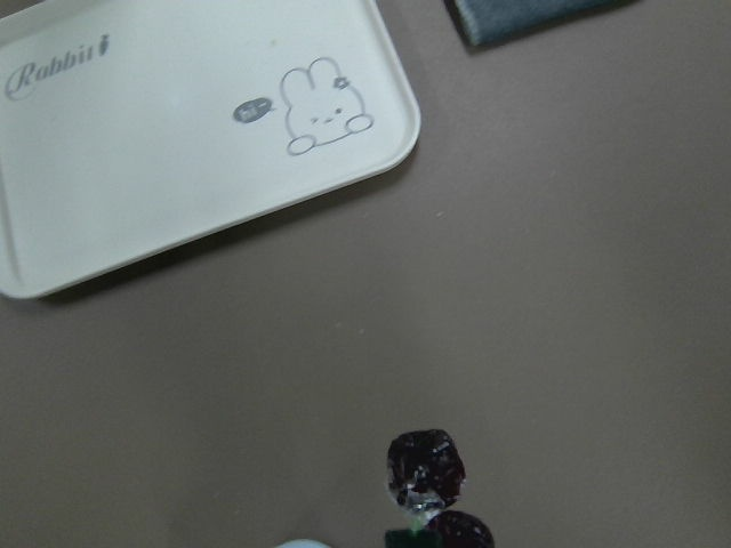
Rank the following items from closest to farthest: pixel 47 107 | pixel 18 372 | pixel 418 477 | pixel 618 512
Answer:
pixel 418 477, pixel 618 512, pixel 18 372, pixel 47 107

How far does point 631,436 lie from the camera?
29.3 cm

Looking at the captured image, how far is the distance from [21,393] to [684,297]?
41.6 cm

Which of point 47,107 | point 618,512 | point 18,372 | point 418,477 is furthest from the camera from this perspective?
point 47,107

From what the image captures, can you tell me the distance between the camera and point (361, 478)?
0.306 metres

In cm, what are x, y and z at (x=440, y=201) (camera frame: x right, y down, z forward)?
(4.6, -4.5, 33.4)

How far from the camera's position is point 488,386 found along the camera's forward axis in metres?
0.308

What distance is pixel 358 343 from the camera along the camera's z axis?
0.323 meters

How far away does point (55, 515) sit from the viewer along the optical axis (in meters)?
0.324

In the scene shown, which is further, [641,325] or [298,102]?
[298,102]

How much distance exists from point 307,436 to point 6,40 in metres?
0.379

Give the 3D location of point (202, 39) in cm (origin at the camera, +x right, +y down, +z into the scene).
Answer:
(-11.8, -16.8, 38.0)

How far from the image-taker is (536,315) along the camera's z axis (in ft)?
1.026

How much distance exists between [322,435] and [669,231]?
0.239 m

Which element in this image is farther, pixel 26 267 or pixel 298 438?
pixel 26 267

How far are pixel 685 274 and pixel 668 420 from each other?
0.084 m

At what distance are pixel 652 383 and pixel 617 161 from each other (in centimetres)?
13.4

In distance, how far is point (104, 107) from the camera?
37.9 cm

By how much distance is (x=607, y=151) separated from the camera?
12.90 inches

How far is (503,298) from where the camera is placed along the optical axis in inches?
12.49

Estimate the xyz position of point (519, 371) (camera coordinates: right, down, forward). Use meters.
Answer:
(0.089, 0.058, 0.308)

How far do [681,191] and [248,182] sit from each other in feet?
0.887
